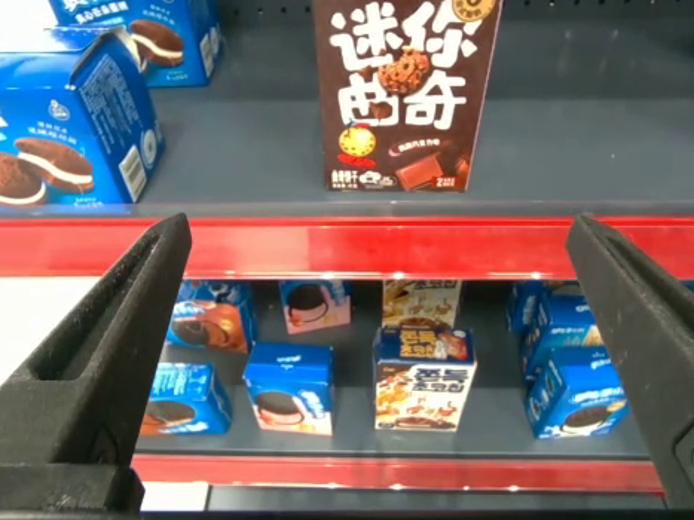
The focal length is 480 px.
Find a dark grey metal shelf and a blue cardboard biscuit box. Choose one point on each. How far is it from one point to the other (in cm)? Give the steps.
Dark grey metal shelf: at (242, 173), depth: about 32.5 cm
Blue cardboard biscuit box: at (21, 127), depth: about 25.6 cm
Gap in the image plane: about 10.6 cm
Depth gap = 32.5 - 25.6 = 6.9 cm
Straight-line distance = sqrt(gap in the image plane^2 + depth gap^2) = sqrt(10.6^2 + 6.9^2) = 12.6 cm
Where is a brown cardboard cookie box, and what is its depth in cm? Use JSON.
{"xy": [407, 82], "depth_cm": 25.8}
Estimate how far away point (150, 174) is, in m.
0.322
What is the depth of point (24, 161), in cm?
27.3
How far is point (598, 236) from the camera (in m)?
0.115
